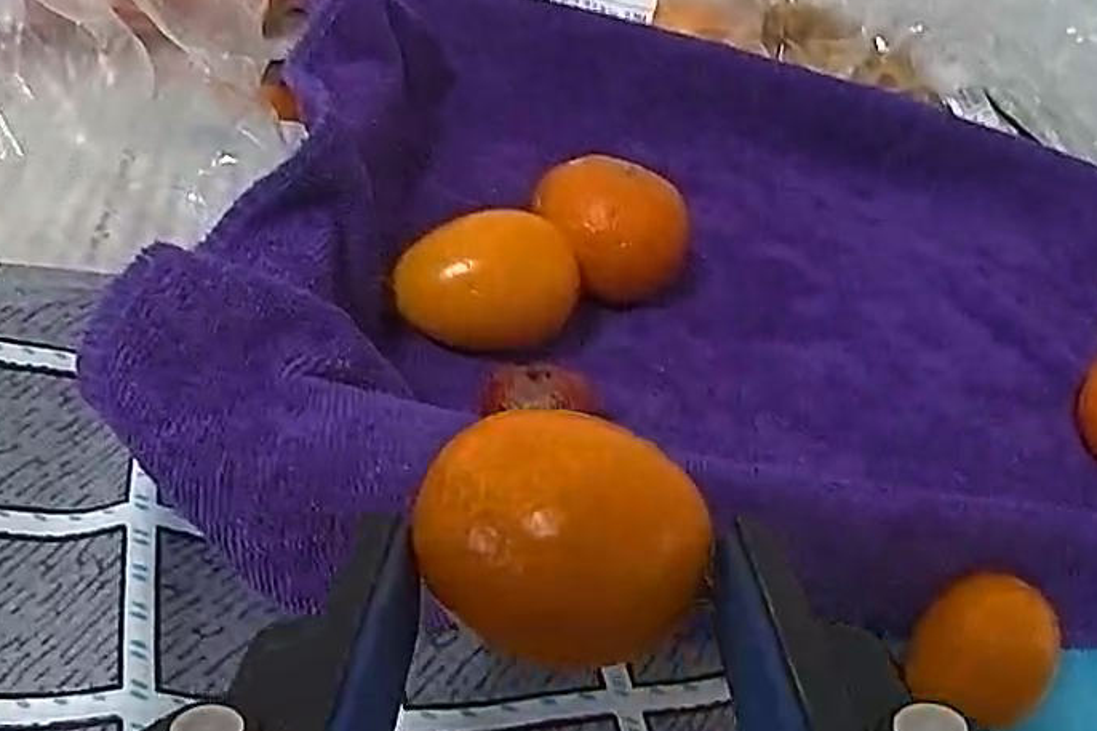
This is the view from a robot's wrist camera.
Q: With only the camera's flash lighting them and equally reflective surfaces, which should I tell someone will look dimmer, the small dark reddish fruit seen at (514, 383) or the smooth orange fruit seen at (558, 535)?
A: the small dark reddish fruit
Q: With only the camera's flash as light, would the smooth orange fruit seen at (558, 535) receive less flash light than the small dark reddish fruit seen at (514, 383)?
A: no
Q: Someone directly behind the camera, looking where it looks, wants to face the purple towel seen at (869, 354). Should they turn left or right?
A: right
